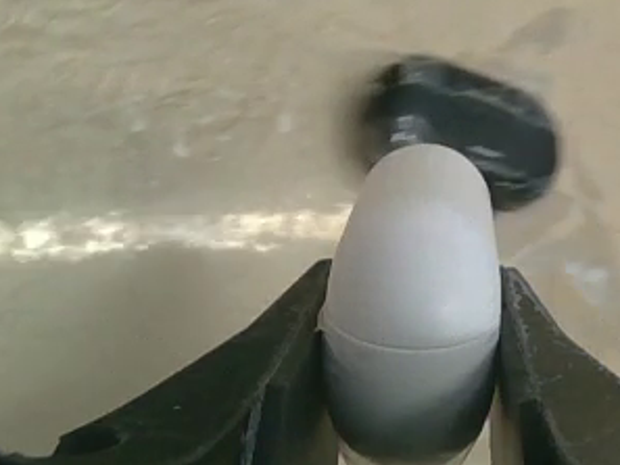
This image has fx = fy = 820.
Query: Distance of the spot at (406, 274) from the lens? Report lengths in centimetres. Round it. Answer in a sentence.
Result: In this image, the depth of the spot at (406, 274) is roughly 11 centimetres.
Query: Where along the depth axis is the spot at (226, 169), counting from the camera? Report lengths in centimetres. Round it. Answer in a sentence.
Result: The spot at (226, 169) sits 22 centimetres from the camera.
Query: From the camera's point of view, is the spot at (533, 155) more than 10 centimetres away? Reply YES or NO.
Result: YES
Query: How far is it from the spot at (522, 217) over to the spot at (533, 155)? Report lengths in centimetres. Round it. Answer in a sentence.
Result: The distance of the spot at (522, 217) from the spot at (533, 155) is about 3 centimetres.
